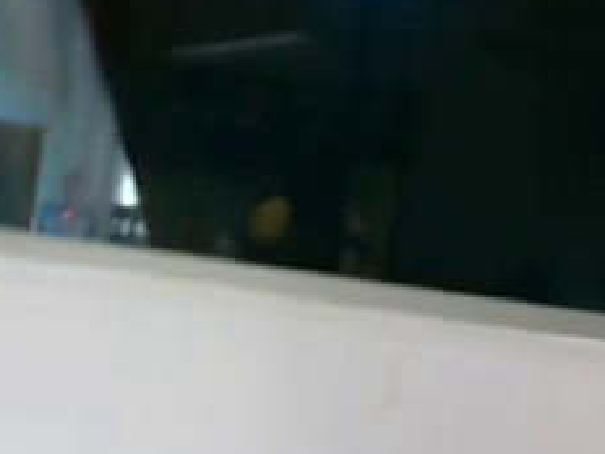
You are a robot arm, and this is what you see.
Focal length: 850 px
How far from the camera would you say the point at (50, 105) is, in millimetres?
The depth of the point at (50, 105) is 682 mm.
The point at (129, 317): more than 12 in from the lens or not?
Yep
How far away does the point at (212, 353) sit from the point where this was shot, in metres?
From where the picture was taken, the point at (212, 353) is about 0.649 m away.
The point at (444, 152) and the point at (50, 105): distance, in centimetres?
In the real scene, the point at (444, 152) and the point at (50, 105) are separated by 32.2 cm, point to point.
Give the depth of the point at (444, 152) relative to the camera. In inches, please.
From the lens, the point at (444, 152) is about 28.4 in away.
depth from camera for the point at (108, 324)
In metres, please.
Relative to the camera, the point at (108, 324) sits at a depth of 0.639 m.
